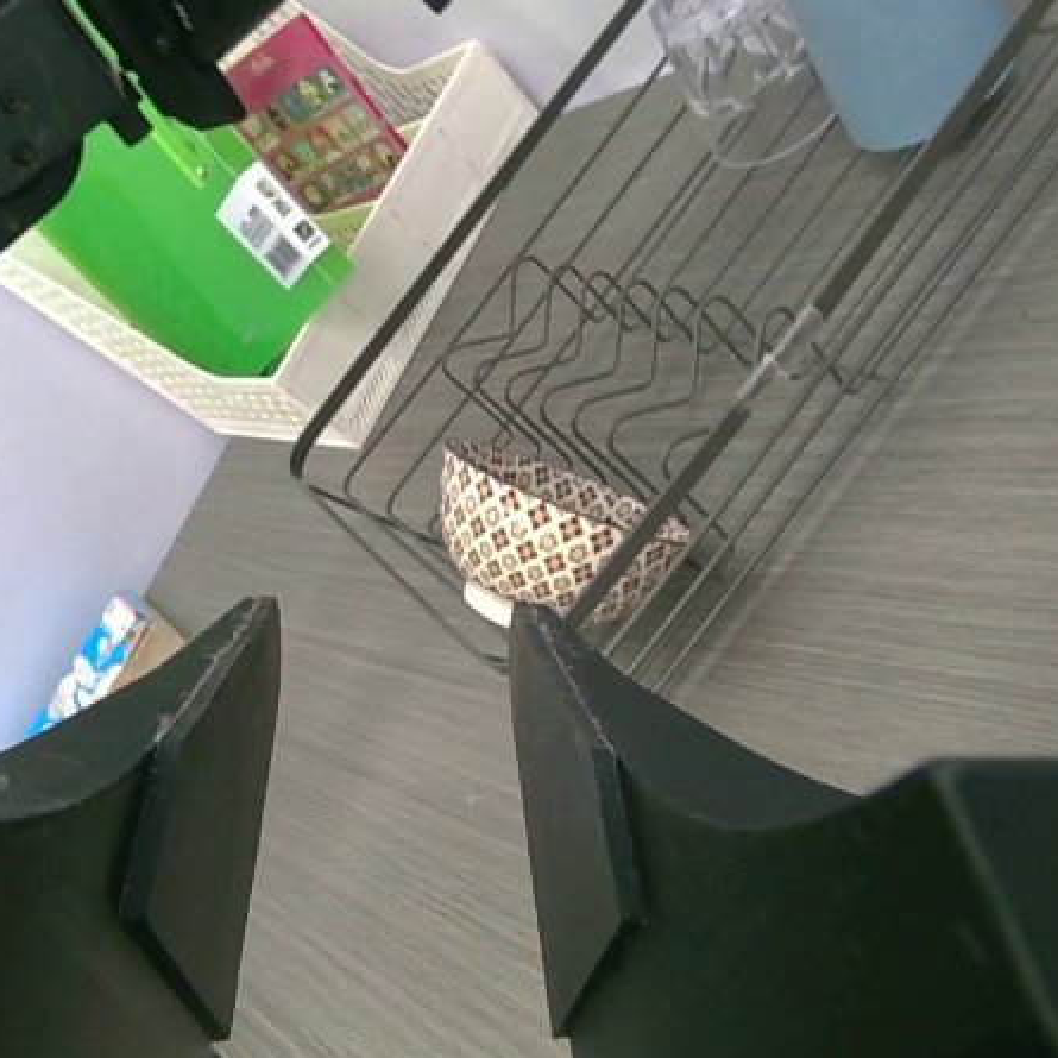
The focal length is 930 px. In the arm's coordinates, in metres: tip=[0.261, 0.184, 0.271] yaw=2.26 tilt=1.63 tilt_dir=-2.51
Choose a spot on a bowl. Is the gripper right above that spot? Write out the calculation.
Bowl: pixel (529, 526)
Spot straight below the gripper: (951, 1006)
Gap right in the picture: about -0.056 m
Gap up in the picture: about 0.155 m
Picture right, in the arm's axes = (cos(yaw), sin(yaw)) = (cos(2.26), sin(2.26)) = (-0.636, 0.772)
Picture up, in the arm's axes = (-sin(yaw), cos(yaw)) = (-0.772, -0.636)
Move = gap right * picture right + gap up * picture up = -0.056 * (-0.636, 0.772) + 0.155 * (-0.772, -0.636) = (-0.084, -0.142) m
Goal = tip + move = (0.261, 0.184) + (-0.084, -0.142) = (0.177, 0.042) m
Distance to move = sqrt((-0.084)^2 + (-0.142)^2) = 0.165 m
Lined up (within 0.02 m)? 0.165 >= 0.02, so no
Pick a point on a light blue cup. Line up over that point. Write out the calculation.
Light blue cup: pixel (904, 20)
Spot straight below the gripper: (951, 1006)
Gap right in the picture: about 0.151 m, after correcting for the viewing angle (in raw pixels, the point is left of the landing spot)
Gap up in the picture: about 0.332 m
Picture right, in the arm's axes = (cos(yaw), sin(yaw)) = (cos(2.26), sin(2.26)) = (-0.636, 0.772)
Picture up, in the arm's axes = (-sin(yaw), cos(yaw)) = (-0.772, -0.636)
Move = gap right * picture right + gap up * picture up = 0.151 * (-0.636, 0.772) + 0.332 * (-0.772, -0.636) = (-0.352, -0.095) m
Goal = tip + move = (0.261, 0.184) + (-0.352, -0.095) = (-0.091, 0.089) m
Distance to move = sqrt((-0.352)^2 + (-0.095)^2) = 0.365 m
Lined up already (within 0.02 m)? 0.365 >= 0.02, so no
